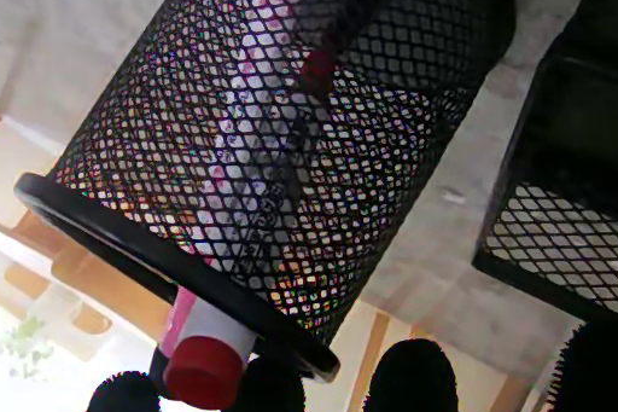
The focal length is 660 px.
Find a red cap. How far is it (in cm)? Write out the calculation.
Position in the image: (204, 372)
Endpoints: (170, 361), (238, 384)
Apparent size = √((238 - 170)² + (384 - 361)²) = 72 px
Real size ≈ 1.3 cm
Depth = focal length × real size / apparent size = 660 × 1.3 / 72 = 11.9 cm
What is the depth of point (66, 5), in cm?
31.8
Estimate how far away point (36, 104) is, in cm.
58.4
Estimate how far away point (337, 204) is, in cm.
14.2
